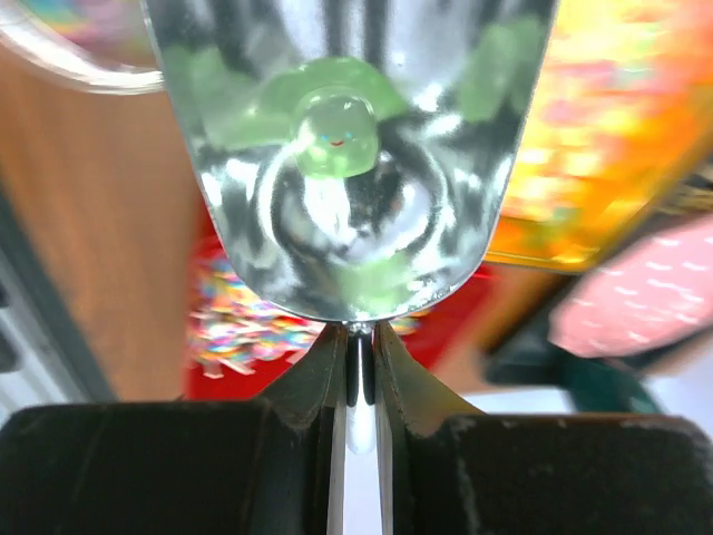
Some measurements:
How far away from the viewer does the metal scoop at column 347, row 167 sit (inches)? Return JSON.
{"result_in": 4}
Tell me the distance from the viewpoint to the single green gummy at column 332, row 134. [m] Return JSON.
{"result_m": 0.10}
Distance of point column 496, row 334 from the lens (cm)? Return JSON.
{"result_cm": 44}
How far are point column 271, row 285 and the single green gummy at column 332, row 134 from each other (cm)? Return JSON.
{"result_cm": 4}
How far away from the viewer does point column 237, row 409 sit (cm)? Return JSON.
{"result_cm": 3}
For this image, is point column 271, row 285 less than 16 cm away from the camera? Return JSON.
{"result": true}
